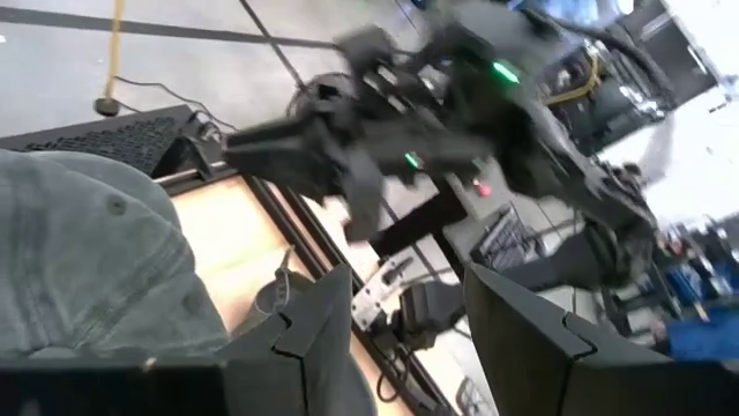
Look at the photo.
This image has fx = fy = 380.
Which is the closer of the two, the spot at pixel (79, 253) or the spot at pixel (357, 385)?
the spot at pixel (79, 253)
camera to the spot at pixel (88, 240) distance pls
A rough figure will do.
approx. 18 cm
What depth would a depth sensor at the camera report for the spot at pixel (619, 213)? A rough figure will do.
approx. 37 cm
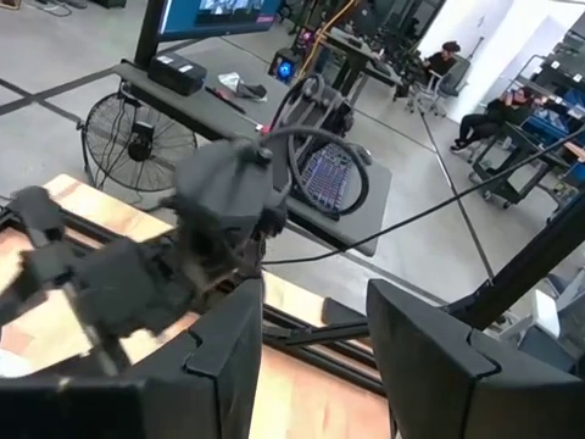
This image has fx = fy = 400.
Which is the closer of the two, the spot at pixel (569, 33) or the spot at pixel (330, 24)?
the spot at pixel (330, 24)
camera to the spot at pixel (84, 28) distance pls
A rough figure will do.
approx. 361 cm
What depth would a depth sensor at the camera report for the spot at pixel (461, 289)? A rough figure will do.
approx. 302 cm
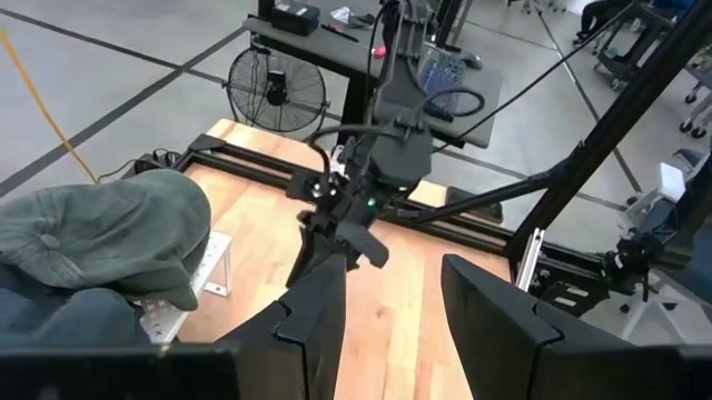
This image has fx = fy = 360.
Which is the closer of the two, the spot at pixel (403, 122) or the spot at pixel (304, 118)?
the spot at pixel (403, 122)
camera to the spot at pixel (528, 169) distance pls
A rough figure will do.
approx. 271 cm
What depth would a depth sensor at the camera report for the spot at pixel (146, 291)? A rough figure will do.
approx. 35 cm
